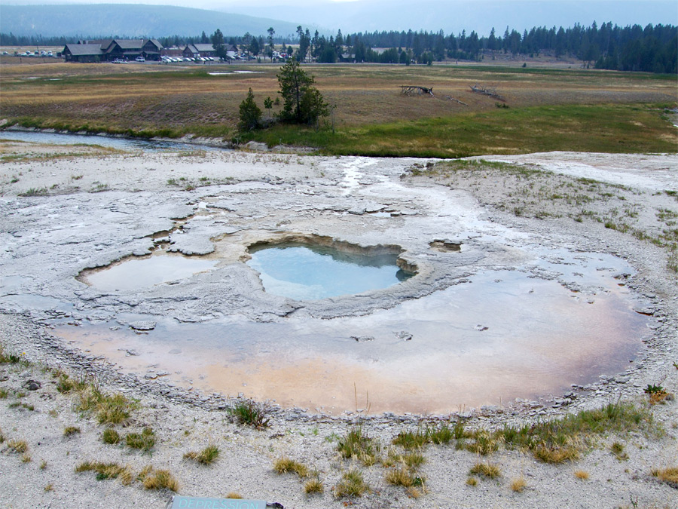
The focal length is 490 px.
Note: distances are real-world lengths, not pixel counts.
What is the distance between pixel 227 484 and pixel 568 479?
187 inches

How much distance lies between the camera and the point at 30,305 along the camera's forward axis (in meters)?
12.1

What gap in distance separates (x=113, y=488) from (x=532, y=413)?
6.93 metres

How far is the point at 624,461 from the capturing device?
284 inches

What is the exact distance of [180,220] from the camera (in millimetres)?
18156

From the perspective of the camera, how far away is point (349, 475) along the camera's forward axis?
22.6ft

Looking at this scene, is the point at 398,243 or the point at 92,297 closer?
the point at 92,297

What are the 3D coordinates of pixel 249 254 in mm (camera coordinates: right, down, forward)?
(-2844, 0, 15602)

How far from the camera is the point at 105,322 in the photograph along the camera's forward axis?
1161cm

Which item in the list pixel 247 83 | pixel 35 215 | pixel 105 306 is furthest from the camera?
pixel 247 83

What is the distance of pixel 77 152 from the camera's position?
33188 millimetres

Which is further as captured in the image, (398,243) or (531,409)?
(398,243)

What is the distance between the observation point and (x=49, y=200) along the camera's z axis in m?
20.4

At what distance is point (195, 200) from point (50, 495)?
15143mm

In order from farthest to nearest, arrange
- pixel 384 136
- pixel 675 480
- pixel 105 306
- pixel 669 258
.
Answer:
pixel 384 136 → pixel 669 258 → pixel 105 306 → pixel 675 480

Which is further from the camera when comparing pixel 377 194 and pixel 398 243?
pixel 377 194

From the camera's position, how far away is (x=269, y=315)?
470 inches

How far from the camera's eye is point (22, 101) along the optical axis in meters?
55.1

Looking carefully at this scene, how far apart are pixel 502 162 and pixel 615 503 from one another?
1014 inches

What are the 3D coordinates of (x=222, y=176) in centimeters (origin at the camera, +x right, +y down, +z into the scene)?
(-582, -392, 2447)

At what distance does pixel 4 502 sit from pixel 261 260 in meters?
9.82

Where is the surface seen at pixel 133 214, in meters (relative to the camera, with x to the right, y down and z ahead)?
(-7.81, -1.52, 18.62)

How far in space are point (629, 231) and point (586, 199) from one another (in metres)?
3.88
